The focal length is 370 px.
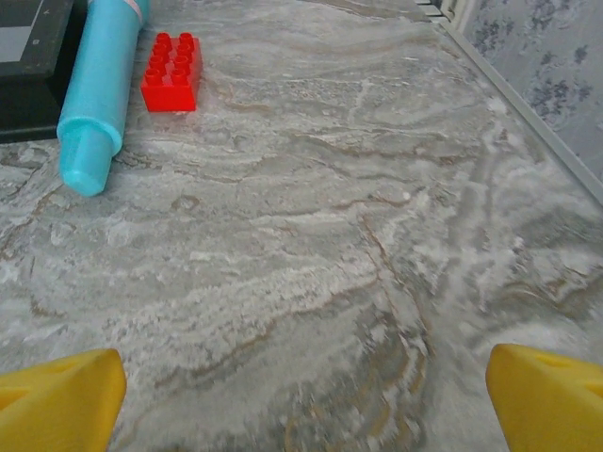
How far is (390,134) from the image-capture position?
0.799ft

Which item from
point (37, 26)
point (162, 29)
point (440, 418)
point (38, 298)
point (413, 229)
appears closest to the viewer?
point (440, 418)

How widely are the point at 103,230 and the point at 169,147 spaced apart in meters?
0.067

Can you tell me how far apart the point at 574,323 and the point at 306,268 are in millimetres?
127

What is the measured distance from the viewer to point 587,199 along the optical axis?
217 millimetres

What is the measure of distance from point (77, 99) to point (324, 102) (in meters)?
0.153

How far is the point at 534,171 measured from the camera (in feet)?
0.752

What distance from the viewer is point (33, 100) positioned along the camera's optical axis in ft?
0.680

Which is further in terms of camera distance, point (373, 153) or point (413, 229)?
point (373, 153)

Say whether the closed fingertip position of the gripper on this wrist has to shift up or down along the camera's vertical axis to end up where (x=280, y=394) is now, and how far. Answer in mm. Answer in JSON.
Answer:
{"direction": "down", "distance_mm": 31}

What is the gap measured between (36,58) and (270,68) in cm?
15.1

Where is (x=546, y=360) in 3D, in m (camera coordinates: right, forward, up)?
(0.053, 0.080, -0.029)

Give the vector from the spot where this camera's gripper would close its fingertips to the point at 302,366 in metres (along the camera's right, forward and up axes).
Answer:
(-0.001, 0.057, -0.022)

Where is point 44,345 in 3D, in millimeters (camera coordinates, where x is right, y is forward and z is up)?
(-107, 150, -49)

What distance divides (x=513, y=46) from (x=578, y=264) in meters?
0.277

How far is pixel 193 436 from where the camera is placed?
0.134 meters

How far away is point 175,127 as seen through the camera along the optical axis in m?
0.236

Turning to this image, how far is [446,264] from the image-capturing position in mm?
184

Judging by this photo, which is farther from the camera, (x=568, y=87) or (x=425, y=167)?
(x=568, y=87)

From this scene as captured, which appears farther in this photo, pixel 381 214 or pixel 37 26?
pixel 37 26

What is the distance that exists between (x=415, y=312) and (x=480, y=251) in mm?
53

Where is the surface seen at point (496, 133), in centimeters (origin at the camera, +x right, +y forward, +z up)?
(13.3, 25.1, 6.4)

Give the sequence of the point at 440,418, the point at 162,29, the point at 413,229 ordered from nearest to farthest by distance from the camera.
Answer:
the point at 440,418
the point at 413,229
the point at 162,29

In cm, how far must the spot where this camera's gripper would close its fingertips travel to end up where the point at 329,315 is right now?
7.2

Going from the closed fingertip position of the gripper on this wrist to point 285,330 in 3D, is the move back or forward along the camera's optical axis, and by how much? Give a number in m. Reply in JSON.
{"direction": "forward", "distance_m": 0.066}

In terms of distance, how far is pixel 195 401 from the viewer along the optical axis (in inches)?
5.54

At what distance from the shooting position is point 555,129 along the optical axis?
0.330 meters
